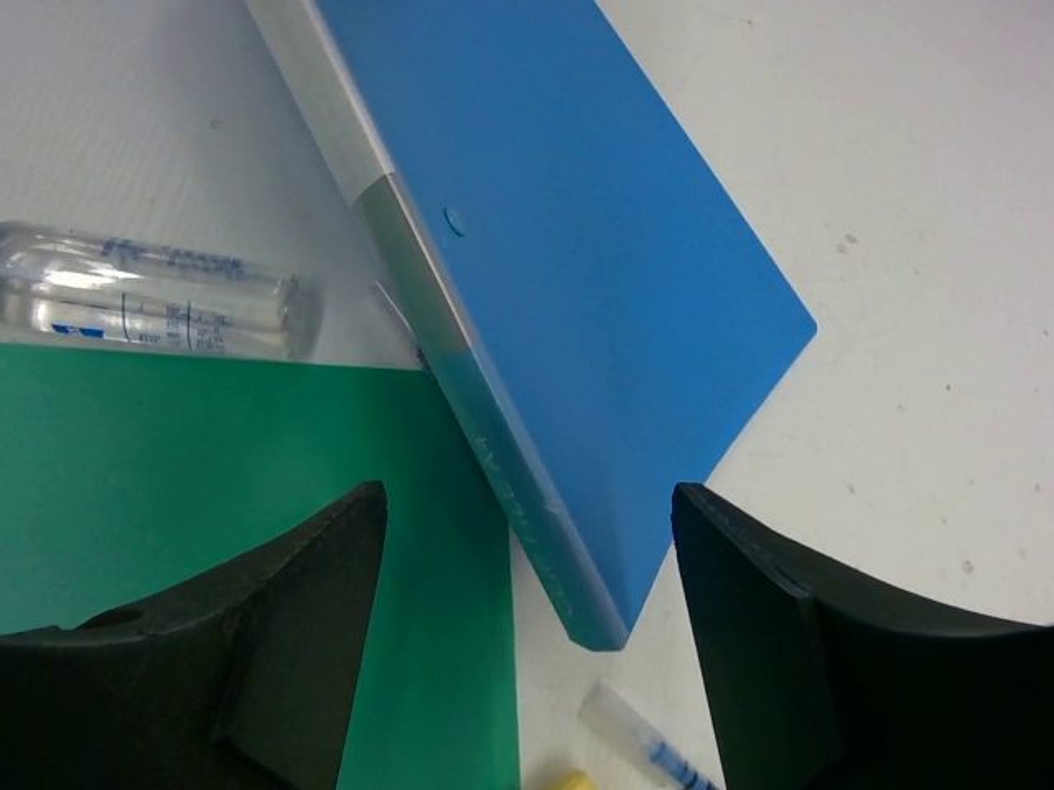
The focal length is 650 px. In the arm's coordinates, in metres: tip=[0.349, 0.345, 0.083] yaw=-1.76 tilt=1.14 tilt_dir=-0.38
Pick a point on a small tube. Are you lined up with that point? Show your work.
Small tube: at (651, 749)
Spot straight below the gripper: (524, 501)
Offset right in the image ≈ 0.087 m
Offset up in the image ≈ -0.082 m
Image right, in the arm's axes = (cos(yaw), sin(yaw)) = (cos(-1.76), sin(-1.76)) = (-0.188, -0.982)
Image up, in the arm's axes = (-sin(yaw), cos(yaw)) = (0.982, -0.188)
Move = offset right × image right + offset up × image up = 0.087 × (-0.188, -0.982) + (-0.082) × (0.982, -0.188) = (-0.097, -0.070) m
New position = tip + move = (0.349, 0.345) + (-0.097, -0.070) = (0.252, 0.275) m
Distance to move = √((-0.097)² + (-0.070)²) = 0.120 m
Lined up (within 0.02 m)? 0.120 ≥ 0.02, so no
